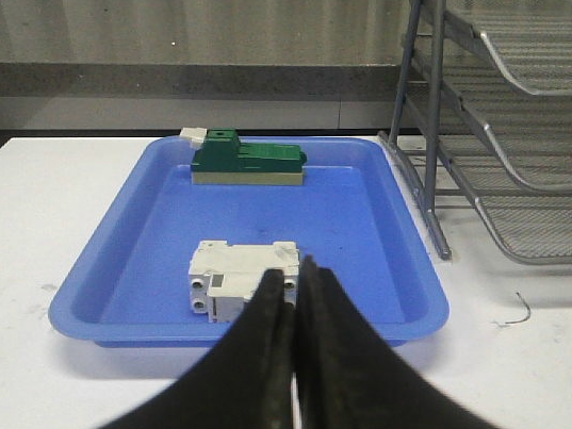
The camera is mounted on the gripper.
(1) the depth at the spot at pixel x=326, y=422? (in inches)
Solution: Approximately 3.0 in.
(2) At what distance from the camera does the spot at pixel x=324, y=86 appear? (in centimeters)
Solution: Approximately 65.6 cm.
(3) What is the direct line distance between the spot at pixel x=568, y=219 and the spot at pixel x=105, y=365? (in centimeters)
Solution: Best guess: 41.4 cm.
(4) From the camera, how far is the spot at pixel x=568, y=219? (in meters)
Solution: 0.486 m from the camera.
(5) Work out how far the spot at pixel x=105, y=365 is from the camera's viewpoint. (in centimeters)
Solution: The camera is 34.0 cm from the spot at pixel x=105, y=365.
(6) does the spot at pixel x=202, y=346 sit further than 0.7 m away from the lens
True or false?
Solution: False
